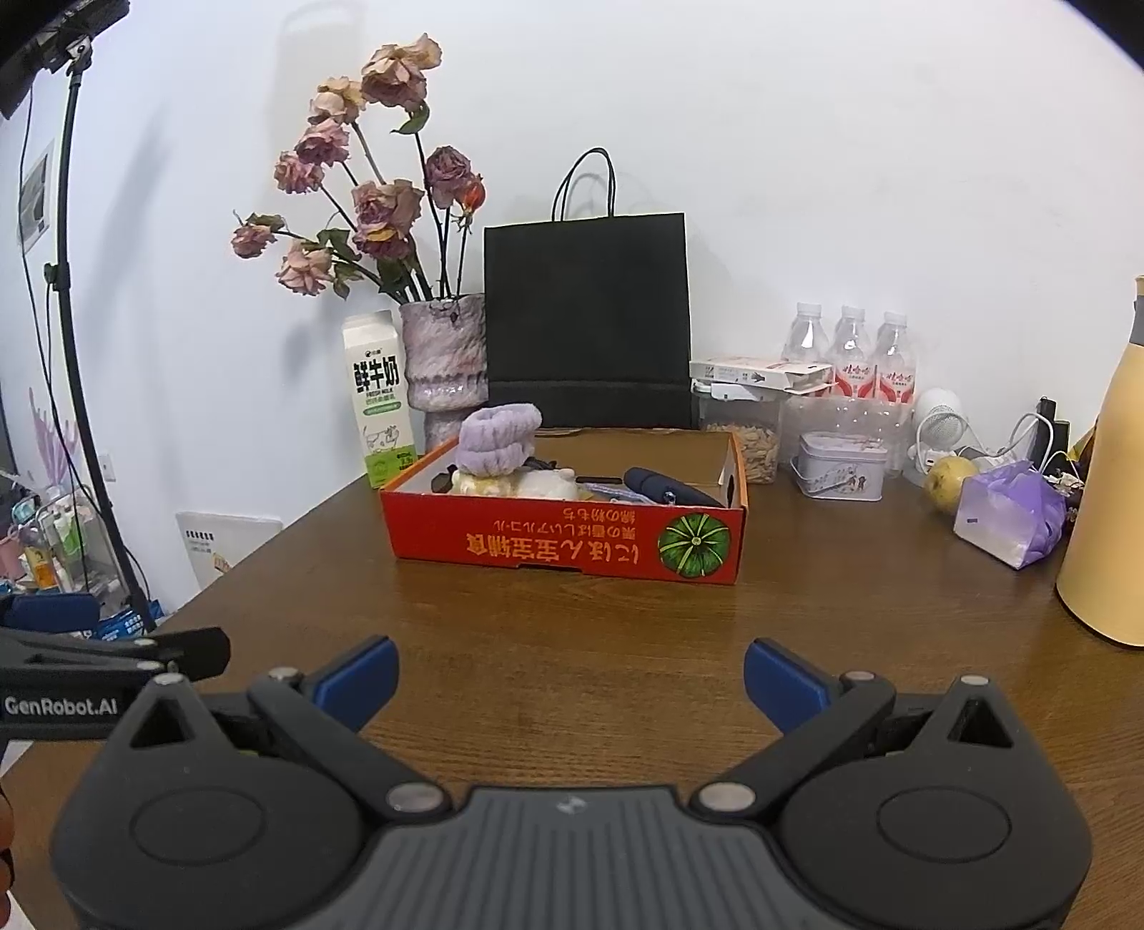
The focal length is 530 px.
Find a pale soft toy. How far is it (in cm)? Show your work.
Location: (494, 443)
Edge pixels: (494, 407), (502, 476)
Apparent size = sqrt((502 - 494)^2 + (476 - 407)^2) = 69 px
True size ≈ 6.5 cm
Distance from the camera = focal length * true size / apparent size = 530 * 6.5 / 69 = 49.9 cm
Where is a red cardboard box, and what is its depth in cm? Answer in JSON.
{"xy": [598, 537], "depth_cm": 43.4}
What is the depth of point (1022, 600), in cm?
34.9
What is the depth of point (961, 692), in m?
0.07
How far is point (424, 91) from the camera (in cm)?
38.2
